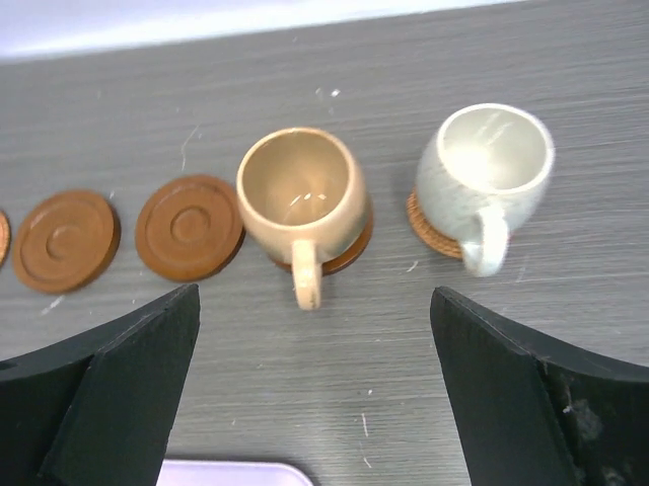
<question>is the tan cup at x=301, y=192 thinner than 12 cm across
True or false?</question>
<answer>true</answer>
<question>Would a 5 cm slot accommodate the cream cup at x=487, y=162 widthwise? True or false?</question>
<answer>false</answer>
